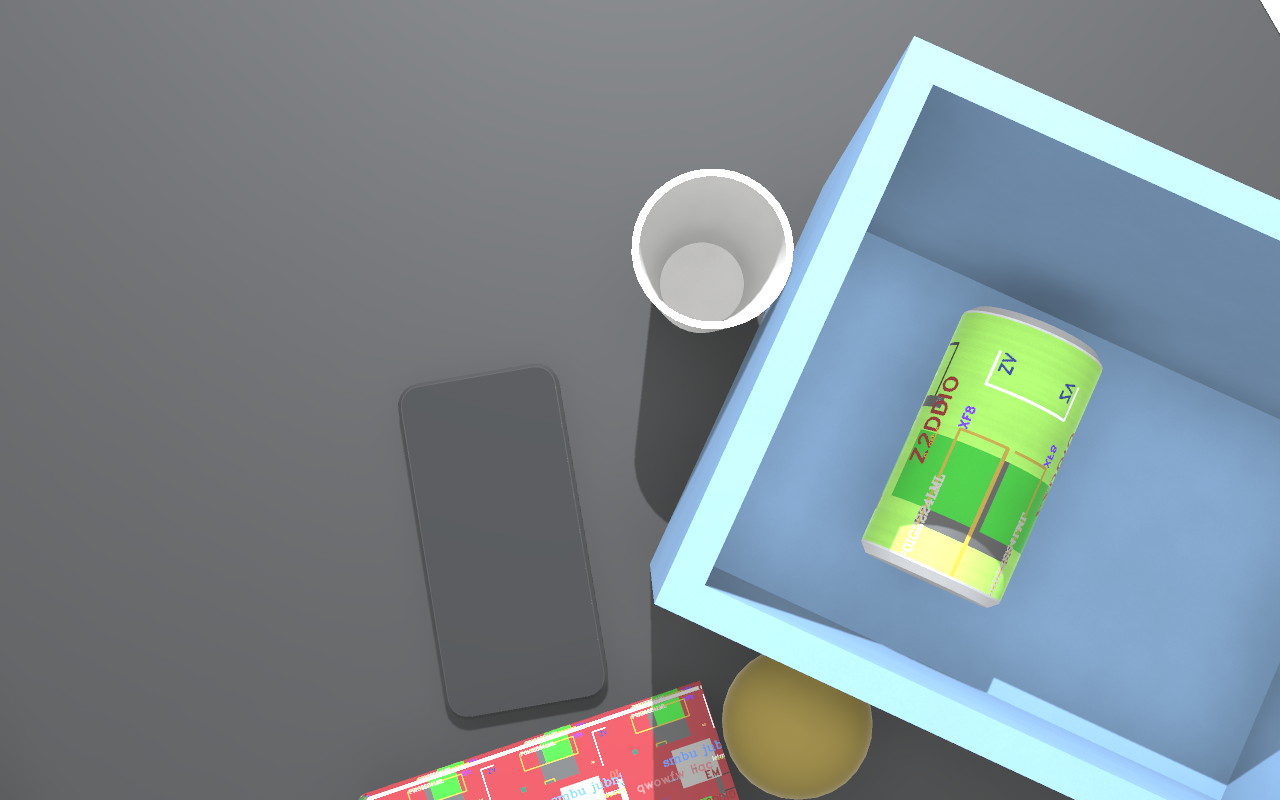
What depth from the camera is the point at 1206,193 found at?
0.43 metres

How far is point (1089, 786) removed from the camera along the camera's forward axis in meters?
0.42

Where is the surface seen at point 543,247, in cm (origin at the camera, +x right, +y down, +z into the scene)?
(-4.7, -7.4, 65.6)

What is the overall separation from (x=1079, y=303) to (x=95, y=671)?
48.6 cm

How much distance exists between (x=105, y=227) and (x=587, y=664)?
313 millimetres

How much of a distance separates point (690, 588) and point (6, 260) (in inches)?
16.30

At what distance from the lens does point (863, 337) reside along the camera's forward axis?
0.65 metres

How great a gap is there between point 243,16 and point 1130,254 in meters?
0.43

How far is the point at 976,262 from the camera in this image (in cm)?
61.9

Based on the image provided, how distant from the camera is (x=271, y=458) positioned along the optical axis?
650 mm

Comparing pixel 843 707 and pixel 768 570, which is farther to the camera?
pixel 768 570

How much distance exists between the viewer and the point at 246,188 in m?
0.66

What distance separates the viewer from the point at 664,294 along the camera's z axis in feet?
2.13

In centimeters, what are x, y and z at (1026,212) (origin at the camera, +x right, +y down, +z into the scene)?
(14.7, -7.2, 51.9)

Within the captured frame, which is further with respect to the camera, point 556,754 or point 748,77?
point 748,77

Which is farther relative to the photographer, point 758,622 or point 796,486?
point 796,486

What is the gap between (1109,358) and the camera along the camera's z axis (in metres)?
0.65
